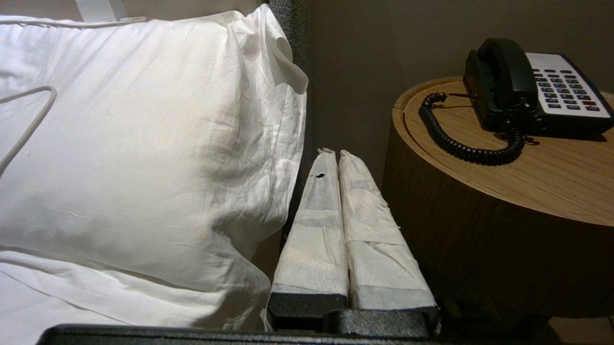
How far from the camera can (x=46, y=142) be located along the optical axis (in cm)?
29.1

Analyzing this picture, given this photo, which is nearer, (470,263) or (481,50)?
(470,263)

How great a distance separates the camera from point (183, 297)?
0.255 meters

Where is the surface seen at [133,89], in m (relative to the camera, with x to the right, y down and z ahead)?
(-0.196, -0.095, 0.336)

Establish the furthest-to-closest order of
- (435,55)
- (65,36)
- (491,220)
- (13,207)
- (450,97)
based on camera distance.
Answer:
(435,55) > (450,97) > (65,36) > (491,220) > (13,207)

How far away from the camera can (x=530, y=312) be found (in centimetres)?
38.0

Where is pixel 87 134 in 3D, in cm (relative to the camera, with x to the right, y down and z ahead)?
(-21.8, -4.1, 29.6)

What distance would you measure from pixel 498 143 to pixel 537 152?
45 mm

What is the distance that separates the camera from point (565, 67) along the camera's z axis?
495 mm

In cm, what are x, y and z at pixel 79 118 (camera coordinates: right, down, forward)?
(-23.7, -5.9, 31.0)

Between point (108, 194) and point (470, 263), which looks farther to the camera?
point (470, 263)

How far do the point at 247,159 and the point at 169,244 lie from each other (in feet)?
0.449

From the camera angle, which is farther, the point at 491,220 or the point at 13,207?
the point at 491,220

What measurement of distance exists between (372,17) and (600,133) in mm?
433

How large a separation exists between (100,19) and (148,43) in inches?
7.37

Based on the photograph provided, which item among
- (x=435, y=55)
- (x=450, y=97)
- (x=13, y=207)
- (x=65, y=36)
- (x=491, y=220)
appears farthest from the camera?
(x=435, y=55)

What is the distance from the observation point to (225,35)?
16.48 inches

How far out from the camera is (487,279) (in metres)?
0.379

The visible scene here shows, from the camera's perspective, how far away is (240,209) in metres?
0.304

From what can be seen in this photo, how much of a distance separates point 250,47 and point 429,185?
0.988ft

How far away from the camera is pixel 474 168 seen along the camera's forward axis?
36.8 cm

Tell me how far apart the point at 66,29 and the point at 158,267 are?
1.291 ft

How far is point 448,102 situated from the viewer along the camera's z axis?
0.512 m
